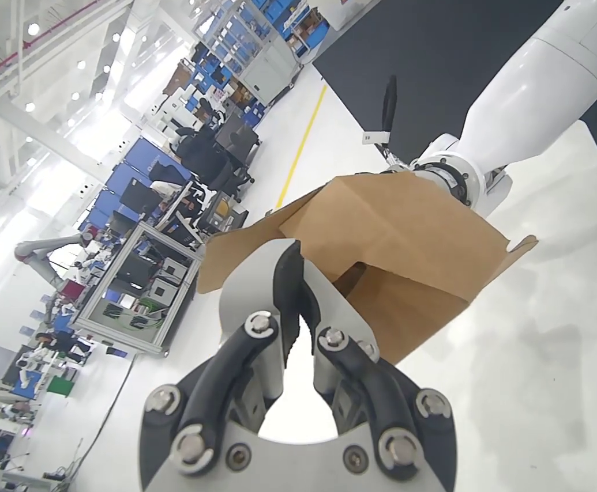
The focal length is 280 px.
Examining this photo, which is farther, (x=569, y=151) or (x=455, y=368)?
(x=569, y=151)

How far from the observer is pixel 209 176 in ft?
13.258

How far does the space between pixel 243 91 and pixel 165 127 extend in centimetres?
248.8

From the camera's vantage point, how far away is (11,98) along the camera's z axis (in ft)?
16.757

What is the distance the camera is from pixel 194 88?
4553 mm

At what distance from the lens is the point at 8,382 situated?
4.941 meters

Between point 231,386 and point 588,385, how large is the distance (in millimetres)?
383

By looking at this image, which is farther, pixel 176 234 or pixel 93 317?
pixel 176 234

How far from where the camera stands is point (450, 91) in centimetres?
93.1

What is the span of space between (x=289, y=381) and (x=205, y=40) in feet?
22.572

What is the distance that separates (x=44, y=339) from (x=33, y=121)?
430.6 cm

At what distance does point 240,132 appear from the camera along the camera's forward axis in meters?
4.578

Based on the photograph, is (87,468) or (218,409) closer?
(218,409)

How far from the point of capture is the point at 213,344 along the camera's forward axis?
2.201m

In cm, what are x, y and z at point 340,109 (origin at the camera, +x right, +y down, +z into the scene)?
(45.5, -150.2, 310.4)

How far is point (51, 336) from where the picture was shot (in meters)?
4.899

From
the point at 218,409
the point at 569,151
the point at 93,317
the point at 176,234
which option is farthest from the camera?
the point at 176,234

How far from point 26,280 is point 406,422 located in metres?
7.750

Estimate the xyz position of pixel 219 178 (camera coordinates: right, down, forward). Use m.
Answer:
(-1.112, -0.951, 3.929)

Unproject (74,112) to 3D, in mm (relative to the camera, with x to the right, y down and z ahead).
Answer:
(-5124, -3075, 6144)

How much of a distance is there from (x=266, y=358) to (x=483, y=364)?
1.228 feet

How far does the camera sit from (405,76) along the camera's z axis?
3.083 ft

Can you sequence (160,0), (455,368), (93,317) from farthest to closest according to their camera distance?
(160,0)
(93,317)
(455,368)
